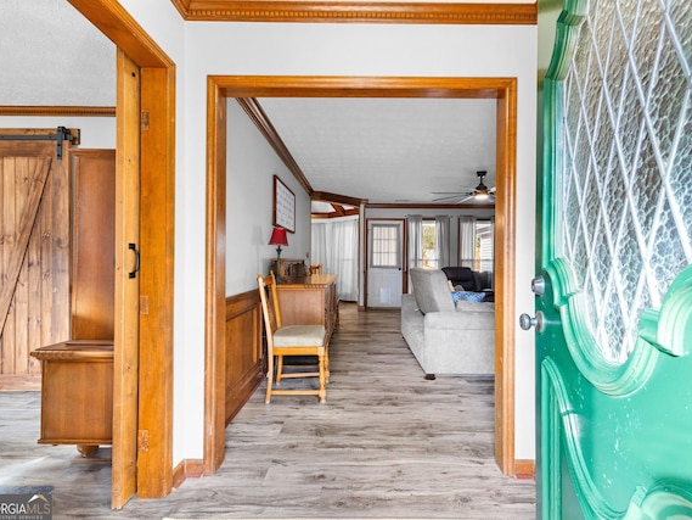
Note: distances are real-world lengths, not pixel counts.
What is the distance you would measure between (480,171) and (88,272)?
4.77 m

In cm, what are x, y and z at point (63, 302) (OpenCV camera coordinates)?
(-237, 36, 323)

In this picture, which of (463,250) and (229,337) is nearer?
(229,337)

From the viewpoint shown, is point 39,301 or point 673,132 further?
point 39,301

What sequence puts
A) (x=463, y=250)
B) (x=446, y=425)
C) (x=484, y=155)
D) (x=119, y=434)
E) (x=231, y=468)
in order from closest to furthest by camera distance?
(x=119, y=434), (x=231, y=468), (x=446, y=425), (x=484, y=155), (x=463, y=250)

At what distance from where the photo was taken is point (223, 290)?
208cm

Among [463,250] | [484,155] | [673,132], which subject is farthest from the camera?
[463,250]

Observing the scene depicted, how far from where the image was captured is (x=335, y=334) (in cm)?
552

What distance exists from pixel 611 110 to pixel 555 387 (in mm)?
660

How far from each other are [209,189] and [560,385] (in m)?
1.78

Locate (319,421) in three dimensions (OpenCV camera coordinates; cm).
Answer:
(-18, 111, 255)

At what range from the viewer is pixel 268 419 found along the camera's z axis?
8.56 ft

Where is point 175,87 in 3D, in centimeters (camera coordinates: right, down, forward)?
(-84, -85, 187)

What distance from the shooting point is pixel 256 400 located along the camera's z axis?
9.81 feet

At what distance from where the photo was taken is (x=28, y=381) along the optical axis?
10.6ft

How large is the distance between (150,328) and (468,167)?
455 cm

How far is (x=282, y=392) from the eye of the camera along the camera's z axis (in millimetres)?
2850

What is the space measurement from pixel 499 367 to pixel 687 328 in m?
1.59

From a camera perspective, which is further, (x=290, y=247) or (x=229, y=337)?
(x=290, y=247)

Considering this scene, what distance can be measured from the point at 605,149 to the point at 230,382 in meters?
2.62

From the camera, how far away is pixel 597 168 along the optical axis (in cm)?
79

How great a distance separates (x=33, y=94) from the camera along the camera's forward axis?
3.00 metres

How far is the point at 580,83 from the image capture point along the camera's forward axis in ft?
2.83
